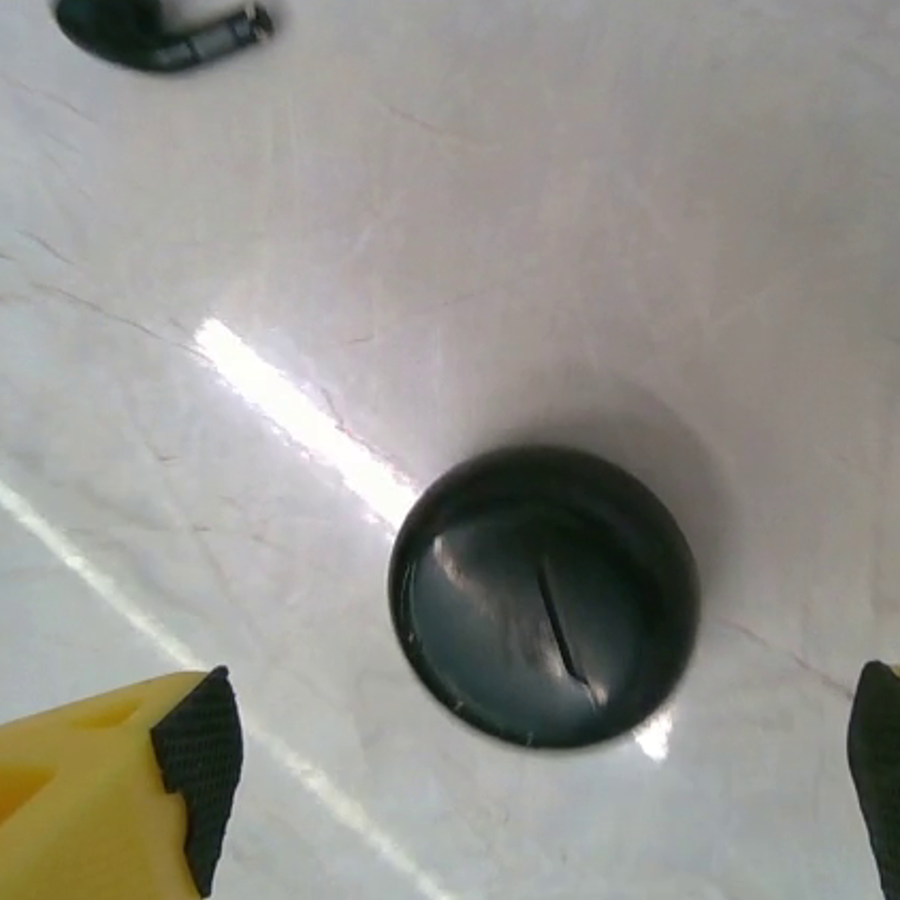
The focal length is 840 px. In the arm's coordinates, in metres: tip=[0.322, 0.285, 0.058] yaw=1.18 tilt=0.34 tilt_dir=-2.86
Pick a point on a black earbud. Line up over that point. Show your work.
Black earbud: pixel (109, 20)
Spot straight below the gripper: (586, 598)
Offset right in the picture ≈ -0.077 m
Offset up in the picture ≈ 0.087 m
Picture right, in the arm's axes = (cos(yaw), sin(yaw)) = (cos(1.18), sin(1.18)) = (0.381, 0.925)
Picture up, in the arm's axes = (-sin(yaw), cos(yaw)) = (-0.925, 0.381)
Move = offset right · picture right + offset up · picture up = -0.077 · (0.381, 0.925) + 0.087 · (-0.925, 0.381) = (-0.110, -0.038) m
New position = tip + move = (0.322, 0.285) + (-0.110, -0.038) = (0.212, 0.247) m
Distance to move = √((-0.110)² + (-0.038)²) = 0.116 m
Already lined up (within 0.02 m)? 0.116 ≥ 0.02, so no
